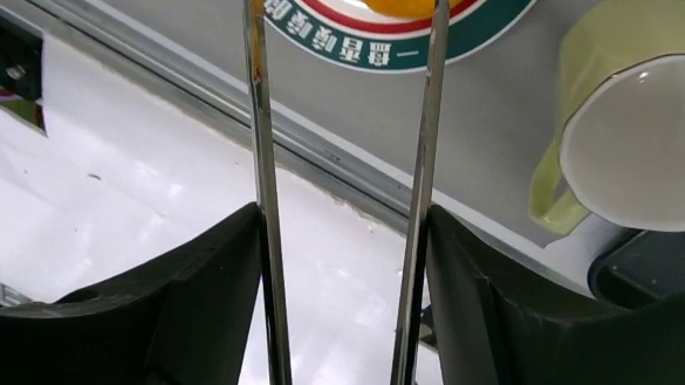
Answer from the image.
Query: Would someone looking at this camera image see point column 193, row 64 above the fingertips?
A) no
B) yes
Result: B
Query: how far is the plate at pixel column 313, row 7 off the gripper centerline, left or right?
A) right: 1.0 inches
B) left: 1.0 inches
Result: B
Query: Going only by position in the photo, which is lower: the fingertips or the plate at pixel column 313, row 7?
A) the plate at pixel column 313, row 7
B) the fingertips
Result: B
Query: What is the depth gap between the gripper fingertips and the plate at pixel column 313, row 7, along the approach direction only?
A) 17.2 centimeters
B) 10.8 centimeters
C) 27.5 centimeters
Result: A
